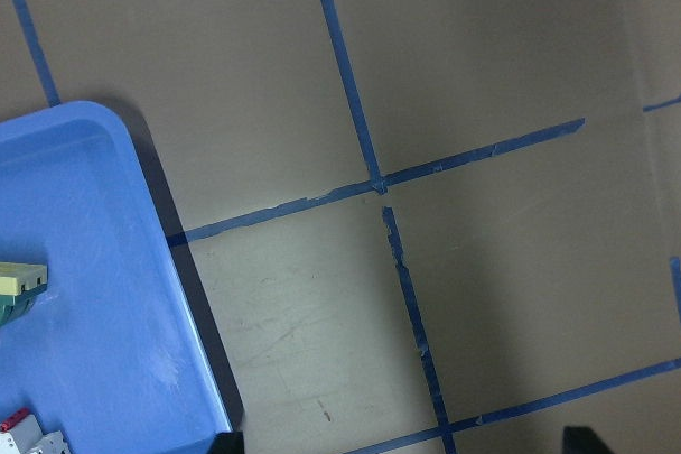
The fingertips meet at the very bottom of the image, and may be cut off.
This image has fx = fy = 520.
Forward gap along the approach axis between gripper tips and the blue tray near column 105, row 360 (cm)?
29.8 centimetres ahead.
Tell me the sideways offset of the blue tray relative to the end effector. Answer in cm.
Approximately 24.0 centimetres to the left.
